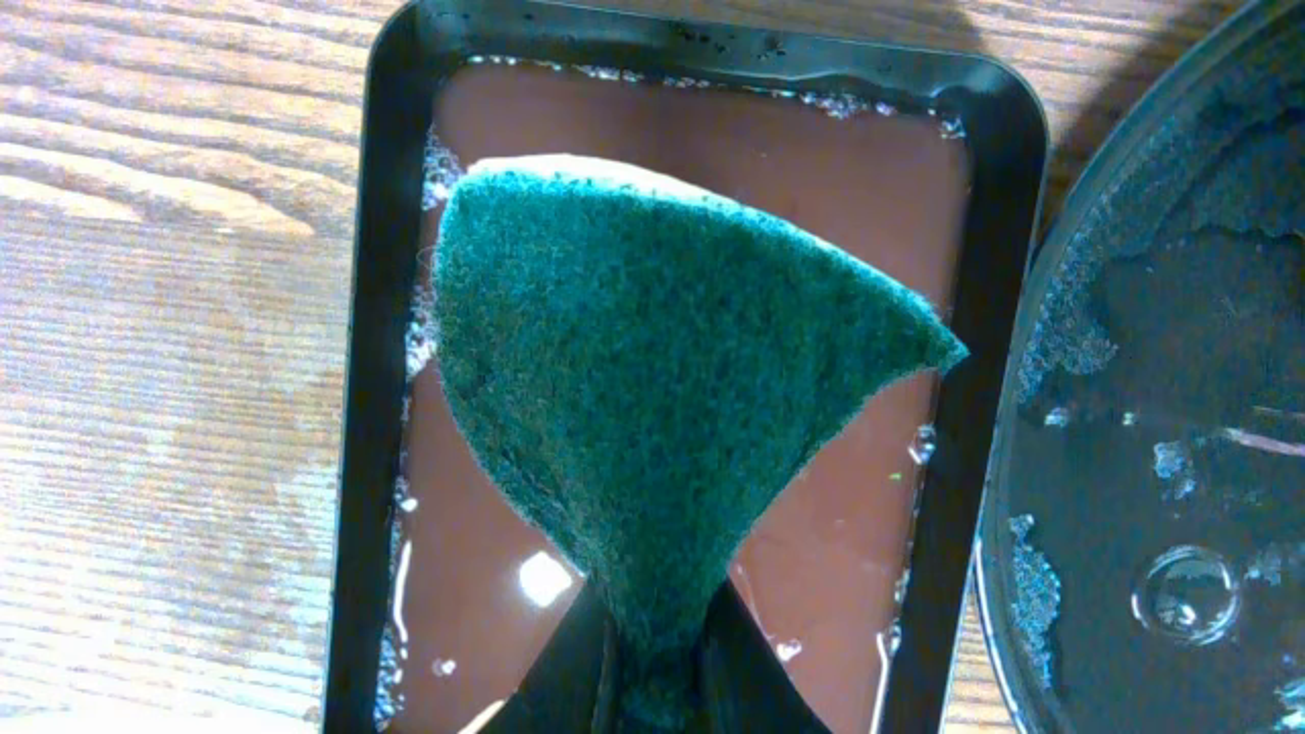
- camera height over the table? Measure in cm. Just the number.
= 22
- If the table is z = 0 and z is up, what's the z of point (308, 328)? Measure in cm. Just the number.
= 0
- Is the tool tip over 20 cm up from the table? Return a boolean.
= false
